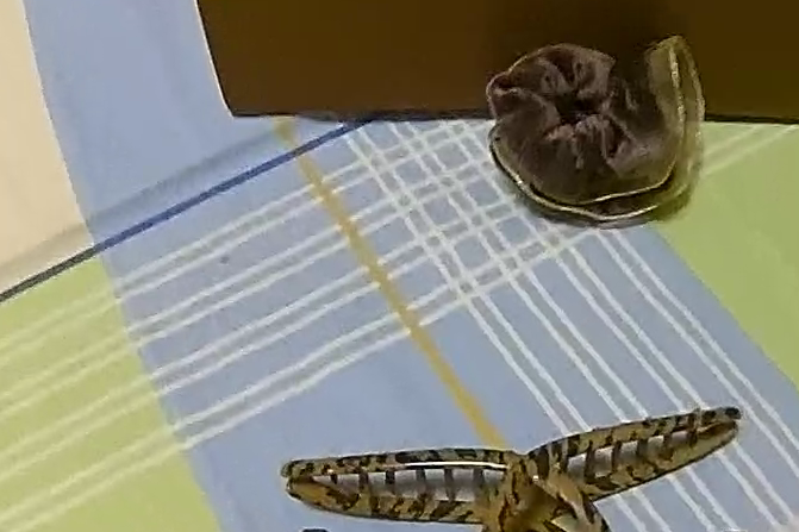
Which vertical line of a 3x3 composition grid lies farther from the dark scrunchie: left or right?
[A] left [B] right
[A] left

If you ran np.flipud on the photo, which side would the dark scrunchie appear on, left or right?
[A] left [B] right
[B] right

